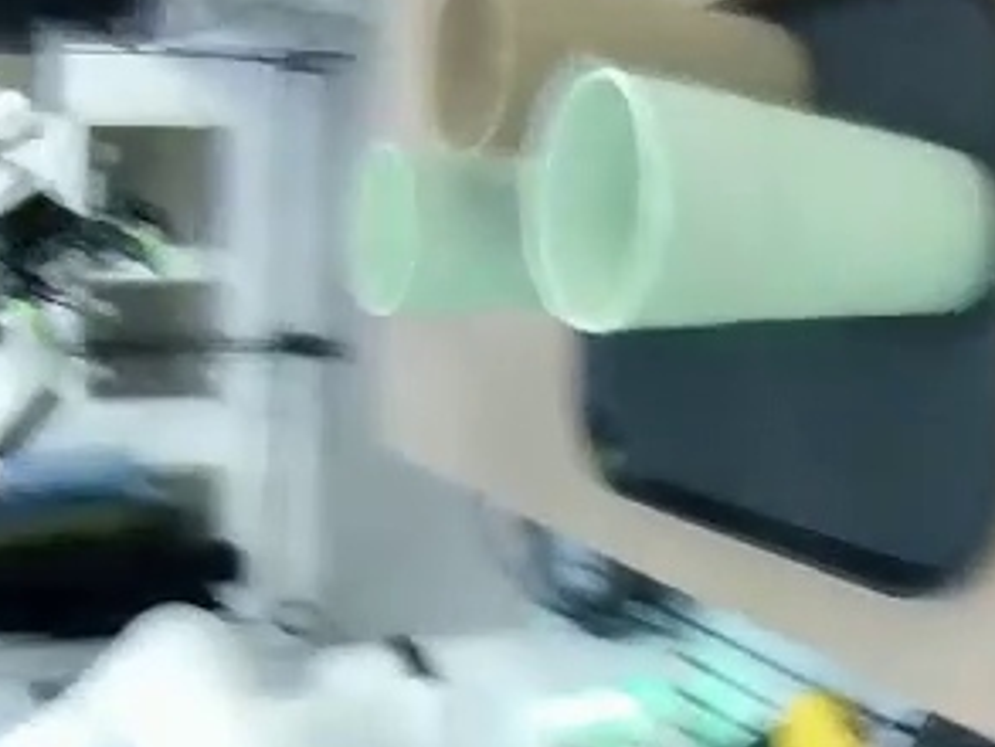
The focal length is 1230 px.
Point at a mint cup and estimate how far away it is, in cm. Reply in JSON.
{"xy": [684, 205], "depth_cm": 36.8}
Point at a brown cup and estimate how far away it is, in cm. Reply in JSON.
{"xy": [517, 18], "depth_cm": 45.0}
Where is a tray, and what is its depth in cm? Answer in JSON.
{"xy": [840, 446], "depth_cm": 53.5}
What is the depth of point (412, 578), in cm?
357.5
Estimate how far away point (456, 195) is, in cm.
56.8
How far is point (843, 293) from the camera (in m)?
0.427
